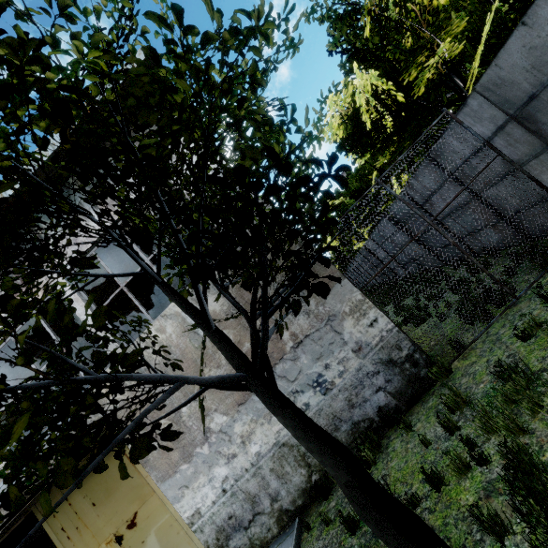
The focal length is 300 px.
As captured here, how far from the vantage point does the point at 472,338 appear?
6496 mm

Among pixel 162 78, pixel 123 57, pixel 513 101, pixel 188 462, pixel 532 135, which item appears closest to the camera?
pixel 162 78

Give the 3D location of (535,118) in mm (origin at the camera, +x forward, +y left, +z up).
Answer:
(5285, -4750, 2826)

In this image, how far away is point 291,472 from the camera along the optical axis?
21.5ft

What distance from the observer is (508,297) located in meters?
6.45

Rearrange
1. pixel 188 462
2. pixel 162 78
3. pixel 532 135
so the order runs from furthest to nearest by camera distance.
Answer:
pixel 188 462
pixel 532 135
pixel 162 78

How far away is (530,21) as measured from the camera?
4213 mm

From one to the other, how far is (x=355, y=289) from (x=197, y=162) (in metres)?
4.52

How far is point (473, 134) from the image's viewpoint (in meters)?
6.67

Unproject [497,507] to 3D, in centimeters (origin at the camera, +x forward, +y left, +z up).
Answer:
(320, -242, -252)

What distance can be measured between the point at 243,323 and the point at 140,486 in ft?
14.5

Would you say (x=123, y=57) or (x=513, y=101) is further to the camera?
(x=513, y=101)

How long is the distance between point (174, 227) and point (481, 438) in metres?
4.95

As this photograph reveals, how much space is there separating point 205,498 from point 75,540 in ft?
11.1

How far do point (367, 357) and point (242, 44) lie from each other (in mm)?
5911

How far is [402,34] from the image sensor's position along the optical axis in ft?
26.4

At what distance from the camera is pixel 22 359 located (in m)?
2.18

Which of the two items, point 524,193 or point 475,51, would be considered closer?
point 524,193

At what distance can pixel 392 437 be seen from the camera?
19.6 feet

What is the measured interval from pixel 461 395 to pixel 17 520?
10.5 meters

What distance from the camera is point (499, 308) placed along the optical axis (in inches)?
258

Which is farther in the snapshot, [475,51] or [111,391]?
[475,51]

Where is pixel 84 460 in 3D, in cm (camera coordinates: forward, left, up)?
(735, 452, -446)
